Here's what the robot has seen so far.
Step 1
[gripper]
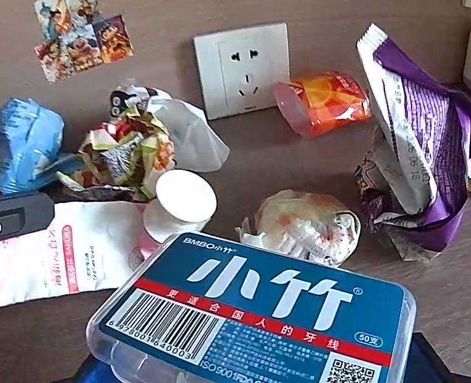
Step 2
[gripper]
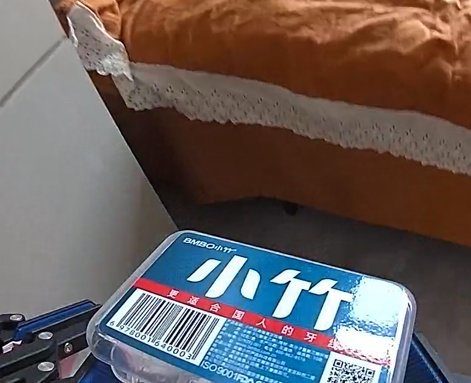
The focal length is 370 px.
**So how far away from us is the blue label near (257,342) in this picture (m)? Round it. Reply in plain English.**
The blue label near (257,342) has a depth from the camera of 0.08 m.

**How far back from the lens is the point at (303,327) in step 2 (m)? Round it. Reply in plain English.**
The point at (303,327) in step 2 sits 0.09 m from the camera.

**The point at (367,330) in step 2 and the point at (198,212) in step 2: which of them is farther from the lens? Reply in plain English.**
Of the point at (367,330) in step 2 and the point at (198,212) in step 2, the camera is farther from the point at (198,212) in step 2.

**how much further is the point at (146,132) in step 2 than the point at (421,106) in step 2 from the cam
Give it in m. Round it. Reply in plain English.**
Measured from the camera, the point at (146,132) in step 2 sits behind the point at (421,106) in step 2 by 0.24 m.

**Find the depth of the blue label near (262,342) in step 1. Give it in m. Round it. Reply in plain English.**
The blue label near (262,342) in step 1 appears at a camera distance of 0.08 m.

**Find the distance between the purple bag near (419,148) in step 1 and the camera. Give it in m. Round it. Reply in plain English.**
The range from the camera to the purple bag near (419,148) in step 1 is 0.15 m.

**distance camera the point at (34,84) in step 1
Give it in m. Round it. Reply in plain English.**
The z-distance from the camera to the point at (34,84) in step 1 is 0.31 m.

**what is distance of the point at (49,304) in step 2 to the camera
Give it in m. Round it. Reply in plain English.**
Seen from the camera, the point at (49,304) in step 2 lies at a depth of 0.39 m.

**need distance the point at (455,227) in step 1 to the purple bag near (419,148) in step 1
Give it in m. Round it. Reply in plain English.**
As the crow flies, the point at (455,227) in step 1 to the purple bag near (419,148) in step 1 is 0.05 m.

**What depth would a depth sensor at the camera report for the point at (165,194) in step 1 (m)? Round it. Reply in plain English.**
The photo places the point at (165,194) in step 1 at a depth of 0.17 m.

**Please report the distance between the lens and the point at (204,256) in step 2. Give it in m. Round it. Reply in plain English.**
Measured from the camera, the point at (204,256) in step 2 is 0.11 m away.

